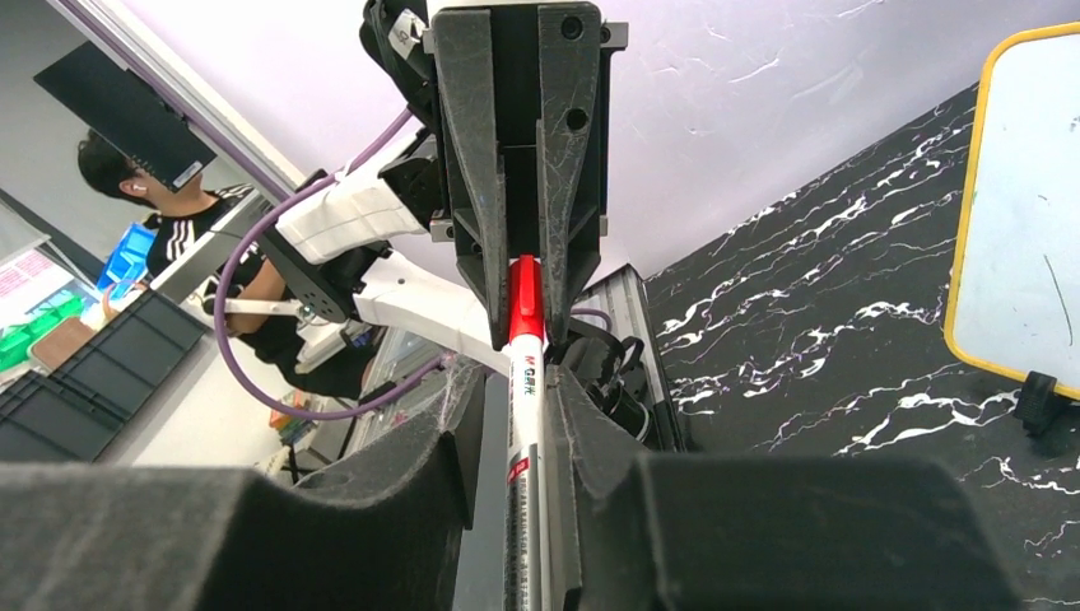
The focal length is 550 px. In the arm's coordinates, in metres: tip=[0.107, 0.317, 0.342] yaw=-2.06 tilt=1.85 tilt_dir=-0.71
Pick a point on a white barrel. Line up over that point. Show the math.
White barrel: pixel (525, 421)
Going straight down, the gripper lands at: (528, 393)
Offset right in the picture ≈ -0.002 m
Offset up in the picture ≈ -0.008 m
Picture right, in the arm's axes = (cos(yaw), sin(yaw)) = (cos(-2.06), sin(-2.06)) = (-0.470, -0.883)
Picture up, in the arm's axes = (-sin(yaw), cos(yaw)) = (0.883, -0.470)
Move = offset right · picture right + offset up · picture up = -0.002 · (-0.470, -0.883) + (-0.008) · (0.883, -0.470) = (-0.006, 0.006) m
Goal = tip + move = (0.107, 0.317) + (-0.006, 0.006) = (0.101, 0.323) m
Distance to move = √((-0.006)² + 0.006²) = 0.008 m
Lined up already (within 0.02 m)? 0.008 < 0.02, so yes
